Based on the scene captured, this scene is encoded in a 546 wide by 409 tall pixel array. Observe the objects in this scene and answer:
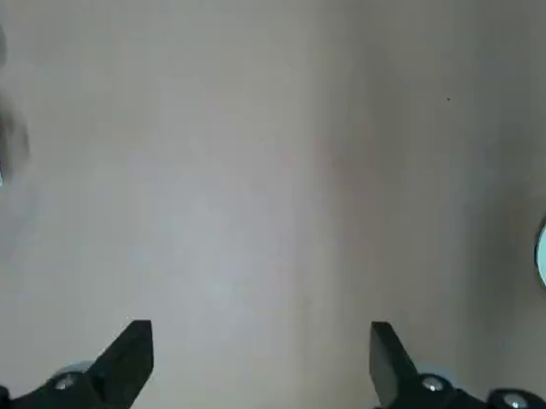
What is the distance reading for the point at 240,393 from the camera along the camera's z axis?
2.108 feet

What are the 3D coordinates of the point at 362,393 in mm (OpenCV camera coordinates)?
(154, 324, 637)

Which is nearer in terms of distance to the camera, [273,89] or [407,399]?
[407,399]

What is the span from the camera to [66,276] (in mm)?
626

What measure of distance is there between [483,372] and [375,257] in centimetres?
27.9

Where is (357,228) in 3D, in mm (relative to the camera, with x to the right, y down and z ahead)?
(136, 38, 602)

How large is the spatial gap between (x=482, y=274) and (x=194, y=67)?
22.38 inches

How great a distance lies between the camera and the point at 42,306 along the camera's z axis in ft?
2.08

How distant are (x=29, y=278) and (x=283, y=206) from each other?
0.44 m

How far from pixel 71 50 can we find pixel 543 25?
2.367 feet

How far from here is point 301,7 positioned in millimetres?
564

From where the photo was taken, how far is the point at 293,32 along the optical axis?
569 mm

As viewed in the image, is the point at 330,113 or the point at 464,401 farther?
the point at 330,113

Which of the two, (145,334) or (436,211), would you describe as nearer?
(145,334)

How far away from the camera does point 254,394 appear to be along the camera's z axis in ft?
2.11

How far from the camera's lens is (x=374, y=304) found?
617 millimetres

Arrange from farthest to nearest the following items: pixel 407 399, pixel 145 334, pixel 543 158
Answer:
pixel 543 158, pixel 145 334, pixel 407 399

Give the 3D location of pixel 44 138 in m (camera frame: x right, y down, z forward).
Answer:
(-0.360, -0.105, 0.599)

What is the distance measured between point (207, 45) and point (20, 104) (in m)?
0.31

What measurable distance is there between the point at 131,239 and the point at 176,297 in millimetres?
118

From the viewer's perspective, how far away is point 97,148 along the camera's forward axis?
599 millimetres

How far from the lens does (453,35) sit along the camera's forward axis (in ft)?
1.84

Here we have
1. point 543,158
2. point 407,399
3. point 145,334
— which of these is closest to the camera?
point 407,399
